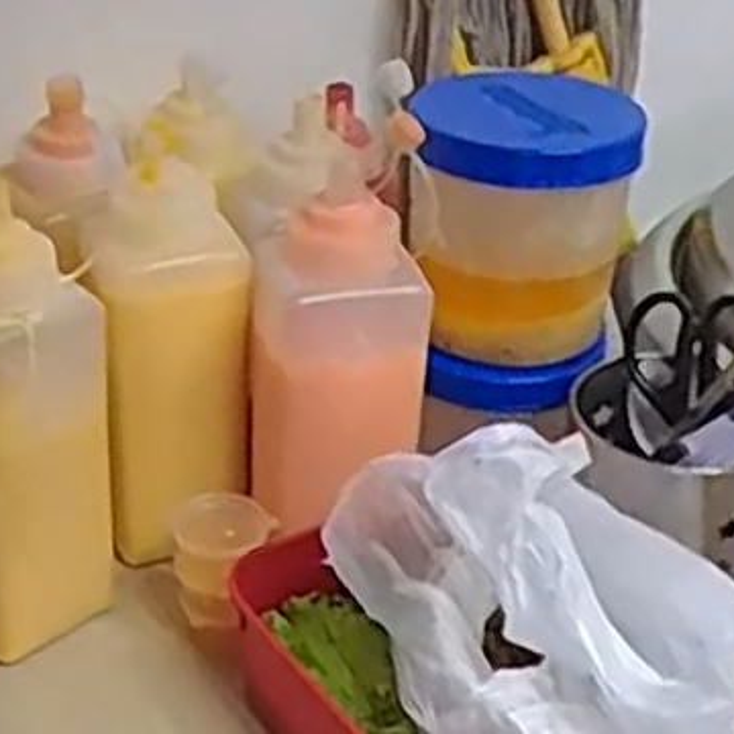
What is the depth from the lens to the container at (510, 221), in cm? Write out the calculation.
Edge pixels: (524, 70), (524, 413)
Actual size parallel to the image plane ≈ 17.9 cm
Apparent size = 413 − 70 = 343 px
Focal length ≈ 1320 px
Depth = focal length × actual size ÷ apparent size = 1320 × 17.9 ÷ 343 = 68.9 cm
